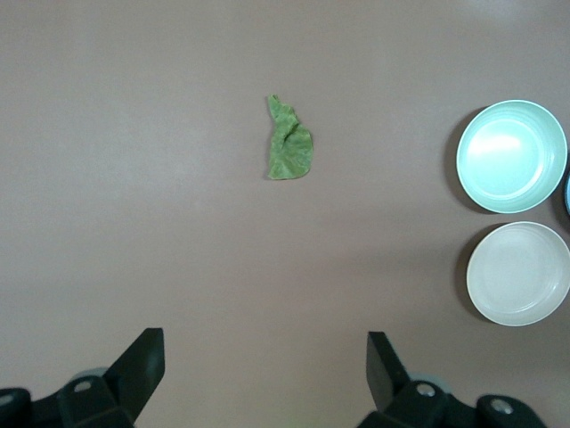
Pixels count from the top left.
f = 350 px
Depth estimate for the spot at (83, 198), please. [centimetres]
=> About 61.9 centimetres from the camera.
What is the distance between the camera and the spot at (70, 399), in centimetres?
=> The camera is 10.2 centimetres from the spot at (70, 399).
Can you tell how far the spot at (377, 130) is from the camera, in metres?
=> It's about 0.619 metres away.
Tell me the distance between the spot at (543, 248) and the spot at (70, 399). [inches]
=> Best guess: 30.1 inches.
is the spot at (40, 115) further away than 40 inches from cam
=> No.
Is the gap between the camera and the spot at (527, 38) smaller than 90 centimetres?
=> Yes.
